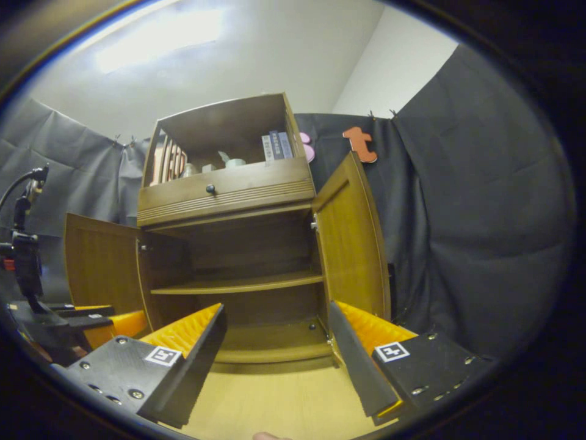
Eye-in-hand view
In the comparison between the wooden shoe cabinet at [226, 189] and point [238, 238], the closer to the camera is the wooden shoe cabinet at [226, 189].
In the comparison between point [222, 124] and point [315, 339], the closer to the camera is point [315, 339].
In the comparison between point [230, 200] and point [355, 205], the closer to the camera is point [355, 205].
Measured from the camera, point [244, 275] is 78.4 centimeters away.
